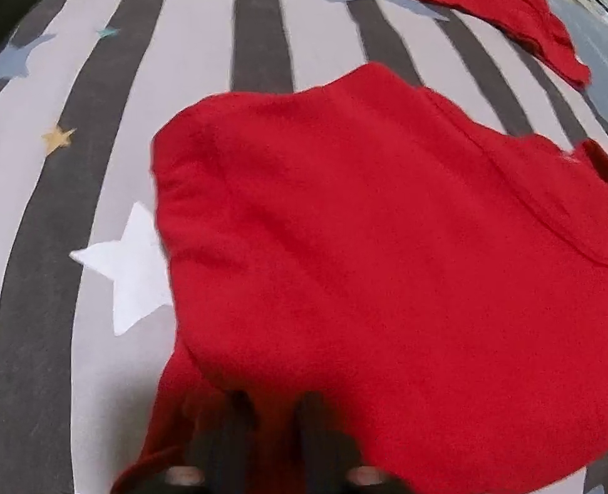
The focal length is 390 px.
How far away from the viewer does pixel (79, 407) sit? 11.5 cm from the camera.
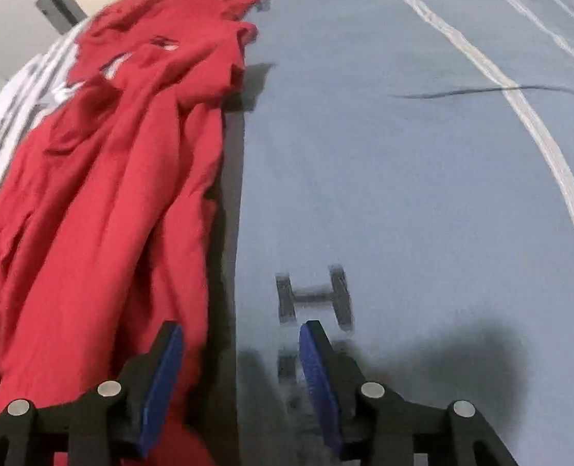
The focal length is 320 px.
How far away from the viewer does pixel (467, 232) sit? 16.3 cm from the camera.
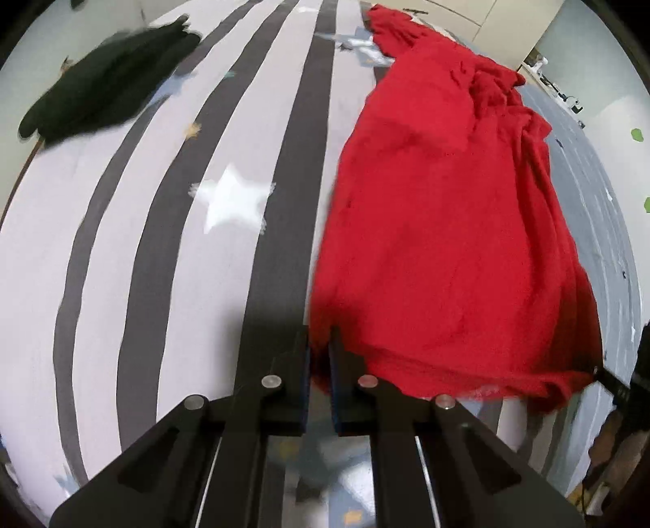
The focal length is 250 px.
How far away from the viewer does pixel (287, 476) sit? 13.0 cm from the camera.
